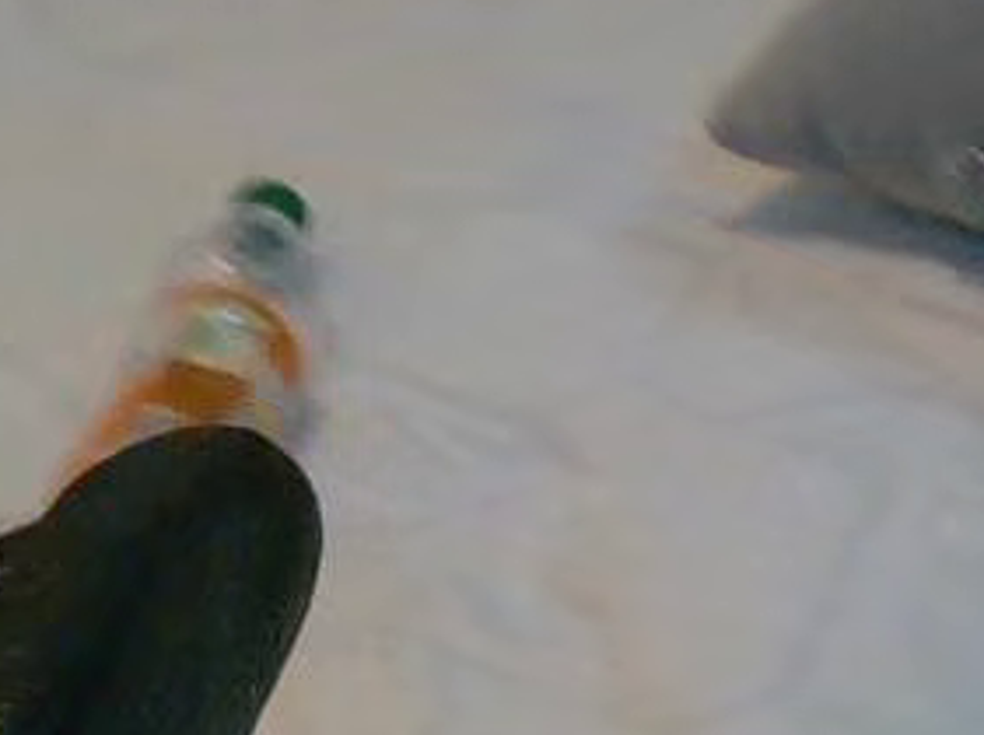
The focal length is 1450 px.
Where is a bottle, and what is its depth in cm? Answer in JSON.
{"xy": [218, 355], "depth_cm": 42.5}
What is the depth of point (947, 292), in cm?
47.1
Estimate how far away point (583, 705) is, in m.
0.373
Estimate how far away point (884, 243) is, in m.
0.496
